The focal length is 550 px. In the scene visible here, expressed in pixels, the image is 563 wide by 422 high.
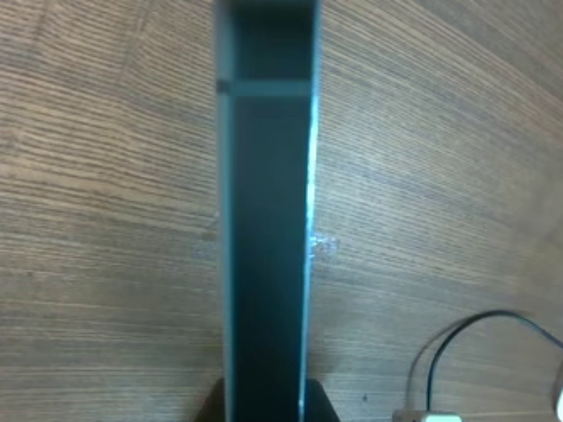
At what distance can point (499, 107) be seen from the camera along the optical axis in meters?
0.374

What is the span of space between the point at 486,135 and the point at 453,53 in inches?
2.75

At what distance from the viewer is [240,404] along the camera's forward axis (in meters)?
0.061

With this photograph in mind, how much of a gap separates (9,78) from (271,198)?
201mm

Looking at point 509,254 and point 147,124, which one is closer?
point 147,124

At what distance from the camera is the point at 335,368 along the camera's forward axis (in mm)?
374

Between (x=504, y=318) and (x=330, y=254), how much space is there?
21.6 centimetres

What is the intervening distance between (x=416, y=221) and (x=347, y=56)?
0.129 m

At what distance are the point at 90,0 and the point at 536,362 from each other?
0.498 meters

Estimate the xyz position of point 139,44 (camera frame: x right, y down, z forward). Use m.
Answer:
(-0.062, -0.072, 0.237)

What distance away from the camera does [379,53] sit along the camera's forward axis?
30.6cm

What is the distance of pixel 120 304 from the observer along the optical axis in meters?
0.272

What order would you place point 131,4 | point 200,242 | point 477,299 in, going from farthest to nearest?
point 477,299 > point 200,242 > point 131,4

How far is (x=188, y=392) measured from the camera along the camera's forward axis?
313mm

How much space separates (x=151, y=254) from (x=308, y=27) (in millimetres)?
237

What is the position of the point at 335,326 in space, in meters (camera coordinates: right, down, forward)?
(0.035, 0.076, 0.360)

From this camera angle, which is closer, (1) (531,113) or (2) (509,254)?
(1) (531,113)

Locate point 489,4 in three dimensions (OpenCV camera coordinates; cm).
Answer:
(12.8, -12.7, 33.8)

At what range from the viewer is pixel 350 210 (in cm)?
33.3

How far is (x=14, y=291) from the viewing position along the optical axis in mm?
242

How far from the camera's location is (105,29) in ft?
0.746

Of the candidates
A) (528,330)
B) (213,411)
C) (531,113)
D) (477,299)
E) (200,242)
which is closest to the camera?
(213,411)

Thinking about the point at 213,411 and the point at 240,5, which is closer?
the point at 240,5
